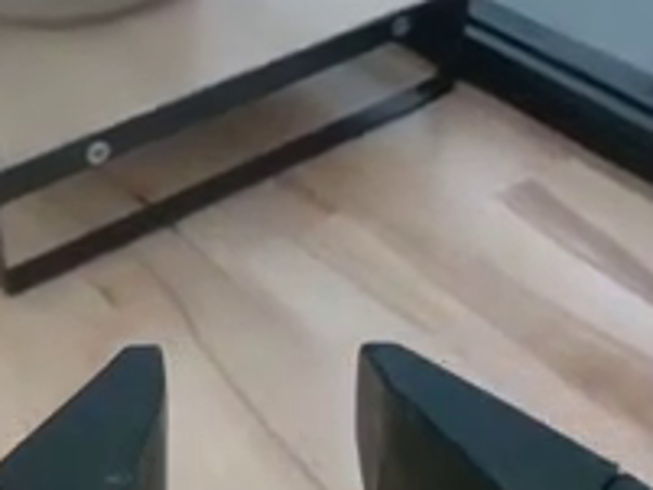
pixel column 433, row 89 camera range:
0.424 metres.
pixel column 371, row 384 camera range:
0.102 metres.
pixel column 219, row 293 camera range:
0.327 metres.
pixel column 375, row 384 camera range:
0.100 metres.
